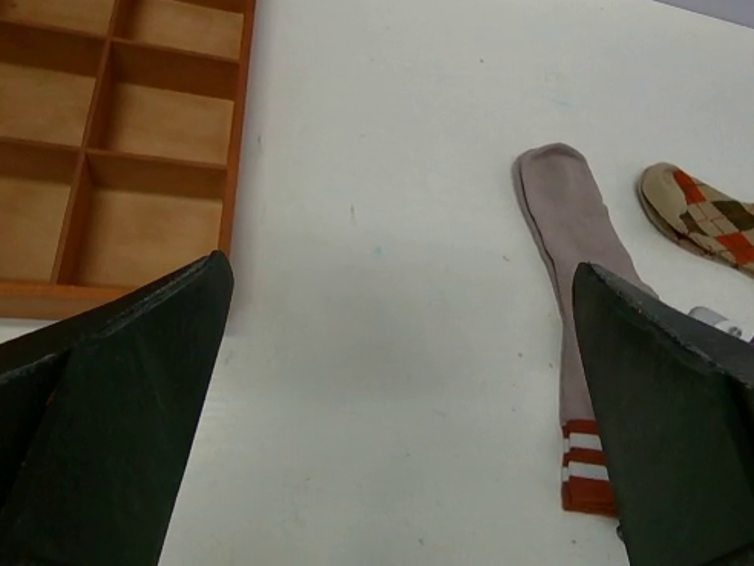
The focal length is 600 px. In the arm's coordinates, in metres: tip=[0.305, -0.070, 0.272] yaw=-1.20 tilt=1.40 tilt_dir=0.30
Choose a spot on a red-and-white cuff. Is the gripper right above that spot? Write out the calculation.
Red-and-white cuff: pixel (587, 493)
Where the gripper would land: (262, 425)
Error right in the image ≈ 0.221 m
Error up in the image ≈ -0.031 m
Image right, in the arm's axes = (cos(yaw), sin(yaw)) = (cos(-1.20), sin(-1.20)) = (0.362, -0.932)
Image up, in the arm's axes = (-sin(yaw), cos(yaw)) = (0.932, 0.362)
Move = error right × image right + error up × image up = 0.221 × (0.362, -0.932) + (-0.031) × (0.932, 0.362) = (0.051, -0.217) m
Target = tip + move = (0.305, -0.070) + (0.051, -0.217) = (0.356, -0.287) m
Distance to move = √(0.051² + (-0.217)²) = 0.223 m
Lined up (within 0.02 m)? 0.223 ≥ 0.02, so no
